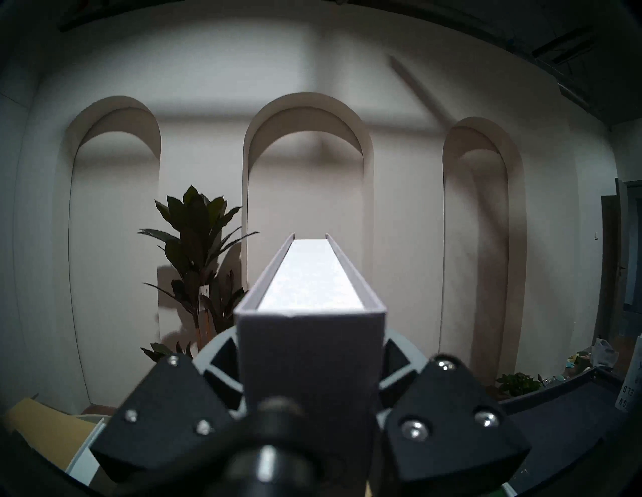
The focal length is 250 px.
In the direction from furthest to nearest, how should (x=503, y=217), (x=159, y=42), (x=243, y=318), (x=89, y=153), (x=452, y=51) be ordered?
(x=503, y=217), (x=452, y=51), (x=89, y=153), (x=159, y=42), (x=243, y=318)

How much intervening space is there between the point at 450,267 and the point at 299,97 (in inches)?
63.44

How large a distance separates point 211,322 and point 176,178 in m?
0.846

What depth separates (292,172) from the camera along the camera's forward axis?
1.622 m

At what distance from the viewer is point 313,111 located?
1629 millimetres

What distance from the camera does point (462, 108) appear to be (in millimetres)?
1577

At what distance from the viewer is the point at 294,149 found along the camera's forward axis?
63.77 inches

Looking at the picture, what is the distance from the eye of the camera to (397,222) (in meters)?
1.524

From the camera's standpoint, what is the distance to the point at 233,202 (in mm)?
1387

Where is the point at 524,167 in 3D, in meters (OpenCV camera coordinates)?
(1.644, -0.626, 1.654)

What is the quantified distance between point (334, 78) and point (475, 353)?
91.24 inches

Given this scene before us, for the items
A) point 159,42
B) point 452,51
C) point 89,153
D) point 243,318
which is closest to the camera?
point 243,318

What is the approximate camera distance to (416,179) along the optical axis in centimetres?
153.5

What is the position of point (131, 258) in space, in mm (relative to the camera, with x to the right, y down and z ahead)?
(-1208, 77, 1479)

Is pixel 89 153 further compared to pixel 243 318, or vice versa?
pixel 89 153

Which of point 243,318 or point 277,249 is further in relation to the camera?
point 277,249

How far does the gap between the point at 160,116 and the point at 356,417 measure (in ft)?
5.803

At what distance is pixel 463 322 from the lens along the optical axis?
5.943ft

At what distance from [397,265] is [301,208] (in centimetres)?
73.2

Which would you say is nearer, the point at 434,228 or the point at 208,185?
the point at 208,185

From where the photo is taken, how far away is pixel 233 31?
1355 millimetres

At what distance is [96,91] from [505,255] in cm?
326.9

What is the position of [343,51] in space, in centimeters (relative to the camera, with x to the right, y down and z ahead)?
(18.8, -128.4, 145.5)
